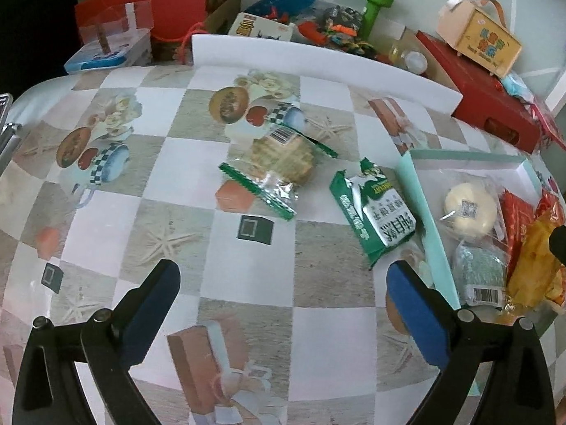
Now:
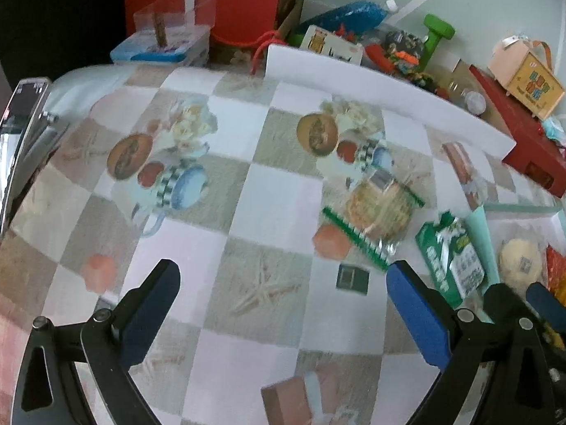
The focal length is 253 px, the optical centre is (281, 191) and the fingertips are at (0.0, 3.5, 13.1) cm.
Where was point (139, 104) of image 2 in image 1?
[82, 104]
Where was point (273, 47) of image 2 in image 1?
[195, 36]
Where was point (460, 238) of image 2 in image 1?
[378, 183]
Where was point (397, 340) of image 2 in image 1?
[309, 293]
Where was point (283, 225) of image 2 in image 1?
[189, 185]
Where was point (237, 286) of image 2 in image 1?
[146, 240]
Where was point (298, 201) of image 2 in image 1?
[204, 163]
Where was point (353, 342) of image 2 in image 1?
[257, 292]
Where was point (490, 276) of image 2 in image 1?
[425, 223]
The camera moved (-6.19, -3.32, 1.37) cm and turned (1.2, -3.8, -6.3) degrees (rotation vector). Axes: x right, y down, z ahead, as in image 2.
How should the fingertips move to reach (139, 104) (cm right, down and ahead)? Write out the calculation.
Same point in image 1: (82, 104)
Lens distortion: too large to triangulate
Estimated depth ≈ 22.3 cm
Right of the camera ≈ -14.8 cm
Down from the camera ≈ -9.1 cm
Offset = (right, down, depth) − fingertips = (-14.8, -9.1, 22.3) − (0.0, 3.5, 13.1) = (-14.8, -12.6, 9.2) cm
Would the fingertips close on that exact spot? no
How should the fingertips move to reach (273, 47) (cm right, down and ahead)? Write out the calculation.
Same point in image 1: (195, 36)
Lens distortion: too large to triangulate
Estimated depth ≈ 26.8 cm
Right of the camera ≈ -1.0 cm
Down from the camera ≈ -17.3 cm
Offset = (right, down, depth) − fingertips = (-1.0, -17.3, 26.8) − (0.0, 3.5, 13.1) = (-1.0, -20.8, 13.7) cm
Would the fingertips close on that exact spot? no
